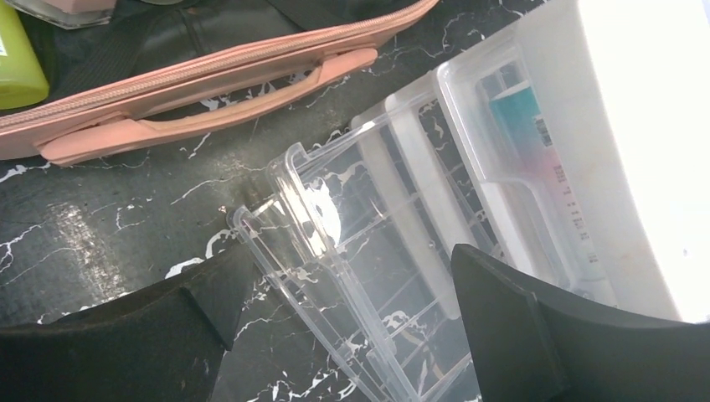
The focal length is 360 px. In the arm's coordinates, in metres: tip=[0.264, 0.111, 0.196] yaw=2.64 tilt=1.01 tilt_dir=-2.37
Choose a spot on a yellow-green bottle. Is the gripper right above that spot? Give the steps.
Yellow-green bottle: pixel (23, 81)
Where the gripper would land: (264, 240)
Offset right in the image ≈ -0.153 m
Offset up in the image ≈ 0.100 m
Image right, in the arm's axes = (cos(yaw), sin(yaw)) = (cos(2.64), sin(2.64)) = (-0.877, 0.481)
Image up, in the arm's axes = (-sin(yaw), cos(yaw)) = (-0.481, -0.877)
Move = offset right · image right + offset up · image up = -0.153 · (-0.877, 0.481) + 0.100 · (-0.481, -0.877) = (0.086, -0.161) m
Goal = tip + move = (0.264, 0.111) + (0.086, -0.161) = (0.350, -0.050) m
Distance to move = √(0.086² + (-0.161)²) = 0.183 m
Lined up (within 0.02 m)? 0.183 ≥ 0.02, so no
